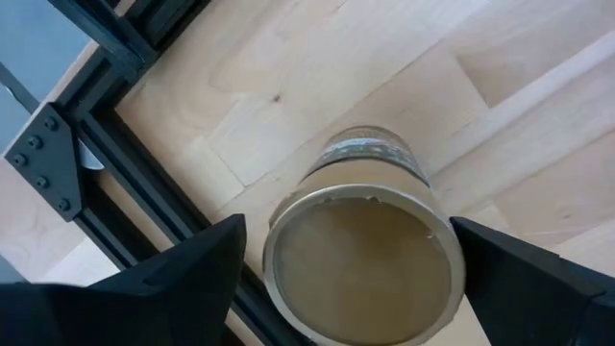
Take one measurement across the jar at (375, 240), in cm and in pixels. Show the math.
Actual span ≈ 5.6 cm
Endpoints: (270, 296), (438, 208)
Apparent span = √((438 - 270)² + (296 - 208)²) = 190 px
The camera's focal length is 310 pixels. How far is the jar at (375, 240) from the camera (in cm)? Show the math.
Distance from the camera = focal length · actual span / apparent span = 310 · 5.6 / 190 = 9.1 cm
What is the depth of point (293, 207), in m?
0.09
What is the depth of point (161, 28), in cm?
17.4
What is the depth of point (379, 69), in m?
0.17
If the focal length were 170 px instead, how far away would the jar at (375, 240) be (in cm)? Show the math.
Distance from the camera = focal length · actual span / apparent span = 170 · 5.6 / 190 = 5.0 cm
